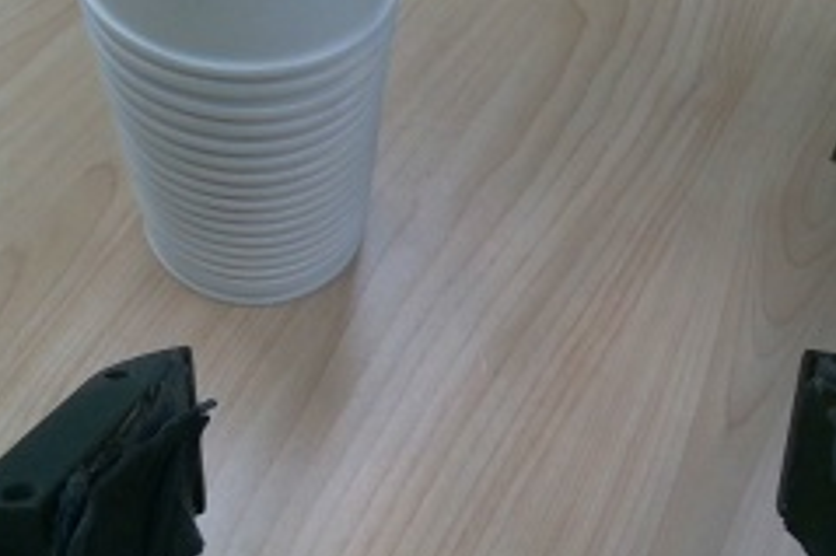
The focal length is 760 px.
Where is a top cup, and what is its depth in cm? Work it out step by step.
Position in the image: (232, 22)
Edges: (96, 20), (383, 20)
Size in the image = 383 - 96 = 287 px
Real size ≈ 6.0 cm
Distance = focal length · real size / size in the image = 760 · 6.0 / 287 = 15.9 cm
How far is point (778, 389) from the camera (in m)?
0.25
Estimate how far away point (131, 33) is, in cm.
15.6
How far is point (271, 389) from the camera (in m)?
0.23
